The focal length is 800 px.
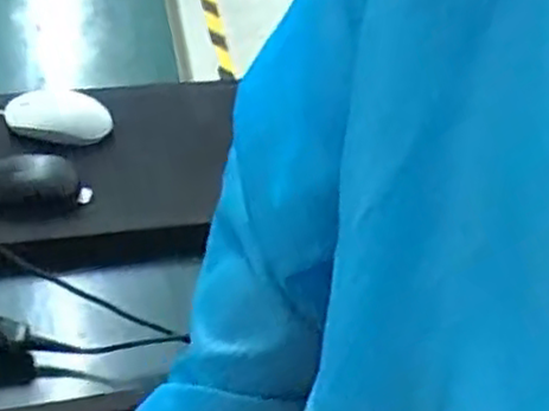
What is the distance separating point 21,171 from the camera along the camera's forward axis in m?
0.75

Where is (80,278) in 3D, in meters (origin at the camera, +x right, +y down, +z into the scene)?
(-0.189, 0.071, 0.762)

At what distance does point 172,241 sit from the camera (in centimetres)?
78.4

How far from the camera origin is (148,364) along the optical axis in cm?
70.5

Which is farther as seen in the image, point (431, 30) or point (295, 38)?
point (295, 38)

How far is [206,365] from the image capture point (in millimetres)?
427

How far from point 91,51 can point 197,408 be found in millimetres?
771

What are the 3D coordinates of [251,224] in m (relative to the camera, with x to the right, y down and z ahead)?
(-0.012, 0.010, 0.423)

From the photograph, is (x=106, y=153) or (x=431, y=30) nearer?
(x=431, y=30)

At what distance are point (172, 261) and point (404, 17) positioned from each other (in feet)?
1.83

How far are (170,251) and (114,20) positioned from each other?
0.46 metres

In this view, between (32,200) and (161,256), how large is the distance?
136 mm

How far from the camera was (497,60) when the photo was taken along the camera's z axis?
0.831 feet

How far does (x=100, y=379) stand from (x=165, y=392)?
0.942 feet

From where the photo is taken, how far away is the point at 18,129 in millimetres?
815

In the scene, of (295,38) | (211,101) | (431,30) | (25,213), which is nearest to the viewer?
(431,30)

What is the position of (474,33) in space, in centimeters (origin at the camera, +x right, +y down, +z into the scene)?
(6.2, -5.3, 25.5)

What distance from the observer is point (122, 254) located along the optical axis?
771mm

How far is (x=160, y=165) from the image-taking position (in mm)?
829

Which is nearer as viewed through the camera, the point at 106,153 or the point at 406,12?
the point at 406,12

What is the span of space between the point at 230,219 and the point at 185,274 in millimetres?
331

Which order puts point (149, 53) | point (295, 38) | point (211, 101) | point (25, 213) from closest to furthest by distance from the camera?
point (295, 38) < point (25, 213) < point (211, 101) < point (149, 53)

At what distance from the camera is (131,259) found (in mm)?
778
